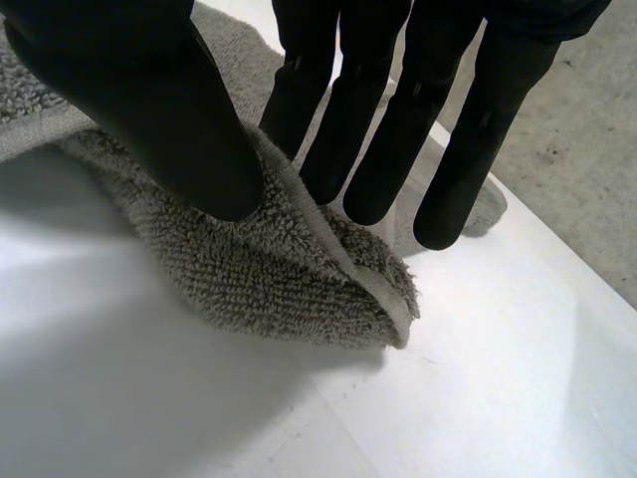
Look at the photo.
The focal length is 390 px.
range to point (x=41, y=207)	140 mm
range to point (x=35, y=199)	140 mm
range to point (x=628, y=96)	489 mm
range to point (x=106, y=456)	105 mm
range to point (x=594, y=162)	523 mm
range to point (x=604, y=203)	525 mm
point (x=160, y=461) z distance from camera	110 mm
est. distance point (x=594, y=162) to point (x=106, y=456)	622 mm
